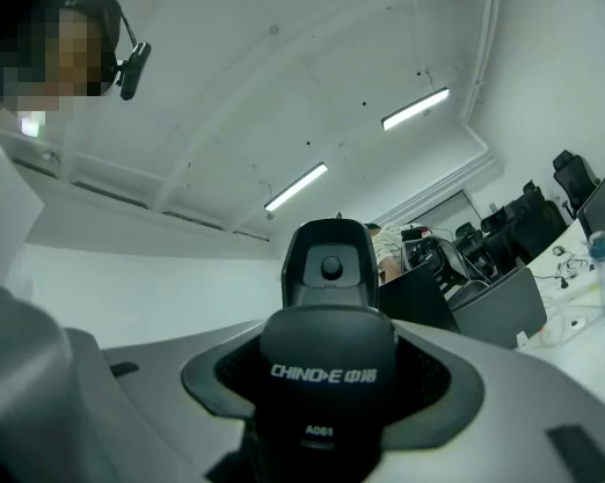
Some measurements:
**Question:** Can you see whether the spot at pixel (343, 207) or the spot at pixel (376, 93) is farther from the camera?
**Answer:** The spot at pixel (343, 207)

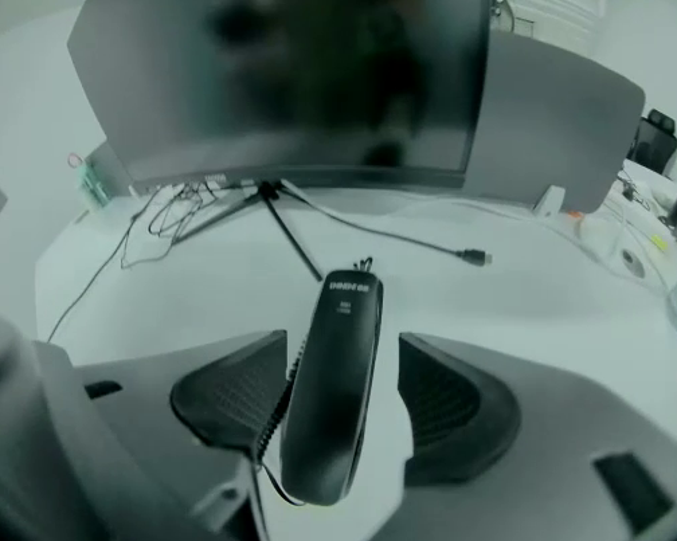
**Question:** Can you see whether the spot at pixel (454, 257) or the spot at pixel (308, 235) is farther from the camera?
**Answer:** The spot at pixel (308, 235)

